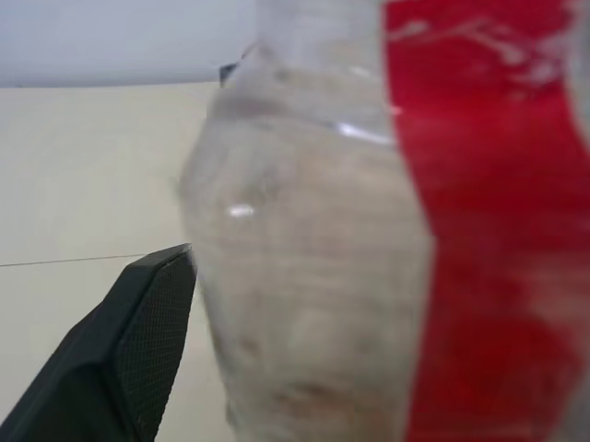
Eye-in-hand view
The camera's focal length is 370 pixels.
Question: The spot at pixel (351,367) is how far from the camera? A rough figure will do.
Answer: 13 centimetres.

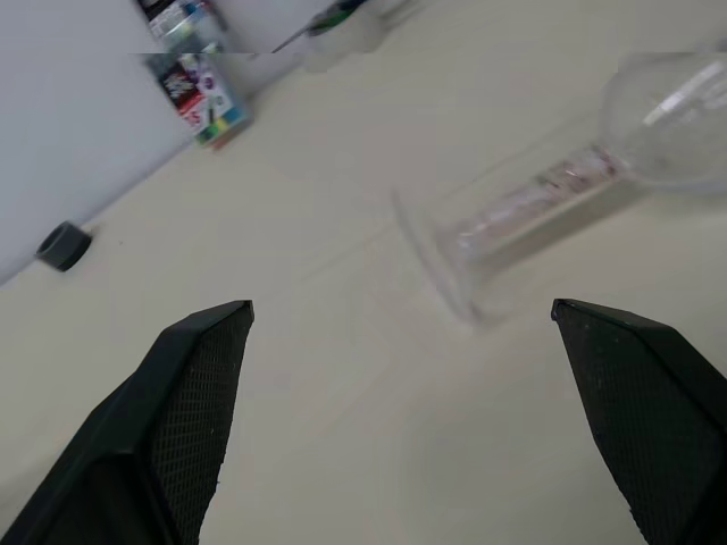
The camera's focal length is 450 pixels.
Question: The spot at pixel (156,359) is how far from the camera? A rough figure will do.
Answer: 7 centimetres.

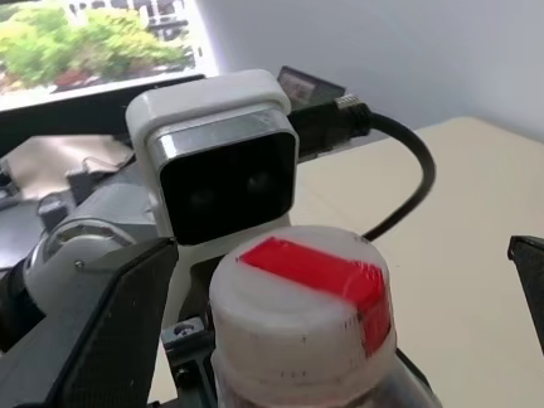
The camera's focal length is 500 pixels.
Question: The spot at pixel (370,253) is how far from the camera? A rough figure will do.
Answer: 9 centimetres.

